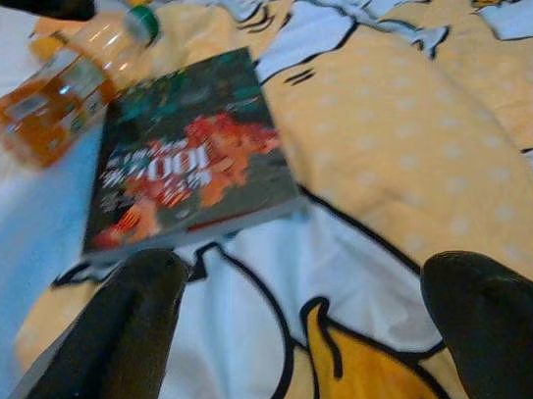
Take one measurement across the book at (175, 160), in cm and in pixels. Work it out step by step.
Actual span ≈ 13.4 cm
Endpoints: (94, 188), (274, 127)
Apparent span = √((274 − 94)² + (188 − 127)²) = 190 px
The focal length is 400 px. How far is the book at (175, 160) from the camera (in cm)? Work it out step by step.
Depth = focal length × actual span / apparent span = 400 × 13.4 / 190 = 28.2 cm
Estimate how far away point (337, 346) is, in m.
0.218
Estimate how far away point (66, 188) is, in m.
0.298
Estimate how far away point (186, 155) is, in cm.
28.2
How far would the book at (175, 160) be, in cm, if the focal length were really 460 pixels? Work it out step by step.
Depth = focal length × actual span / apparent span = 460 × 13.4 / 190 = 32.4 cm
